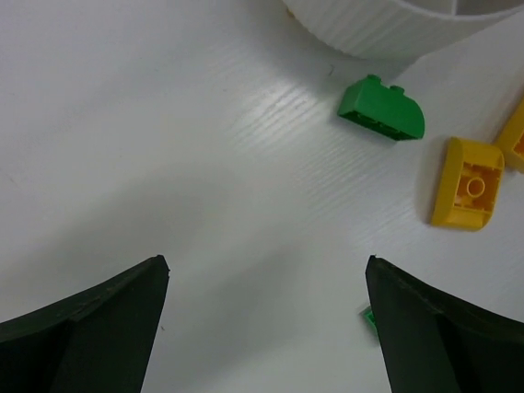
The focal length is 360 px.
Query: Would taping a card over the left half of the image leave the round white ribbed dish near (363, 28) mostly uncovered?
a. yes
b. no
Result: a.
Query: After a quarter turn to the right, which edge would the round white ribbed dish near (363, 28) be closer to, the top or bottom?
a. top
b. bottom
Result: b.
